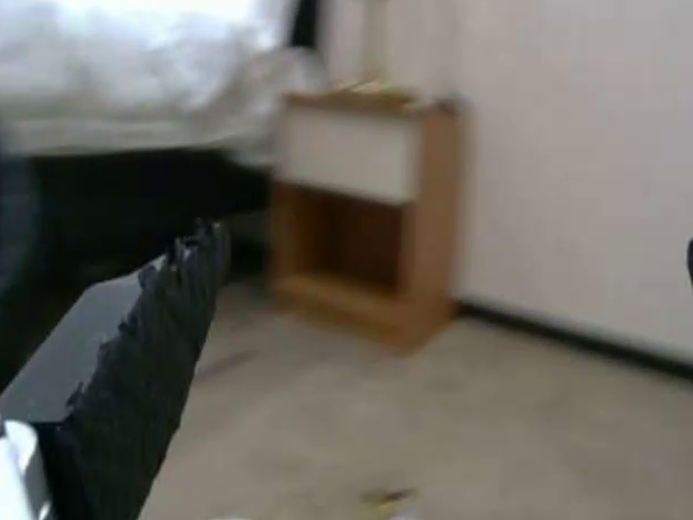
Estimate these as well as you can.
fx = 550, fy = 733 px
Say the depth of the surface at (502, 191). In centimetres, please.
145.1 centimetres
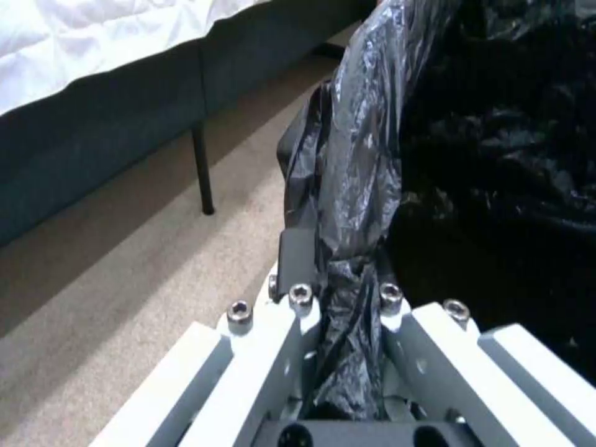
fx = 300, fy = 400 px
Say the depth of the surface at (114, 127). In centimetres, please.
43.6 centimetres
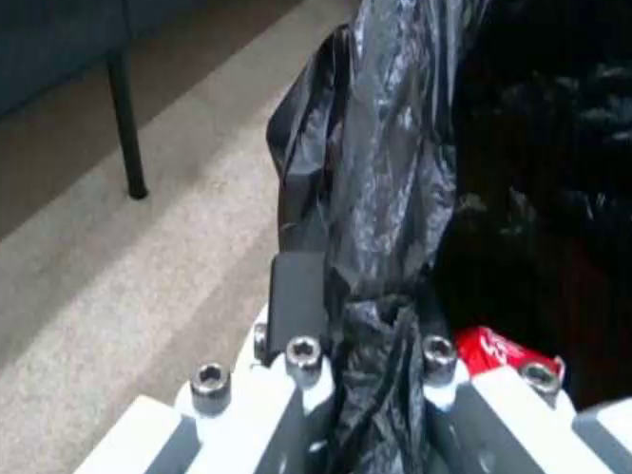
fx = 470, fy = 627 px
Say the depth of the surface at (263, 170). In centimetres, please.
75.1 centimetres
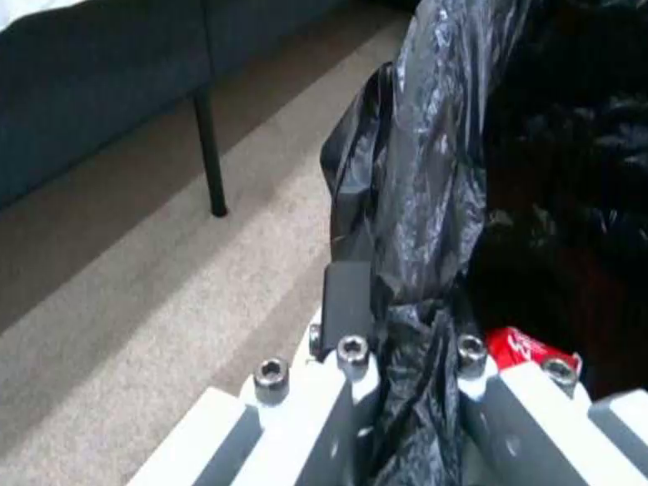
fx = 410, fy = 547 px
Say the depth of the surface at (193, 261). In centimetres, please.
64.0 centimetres
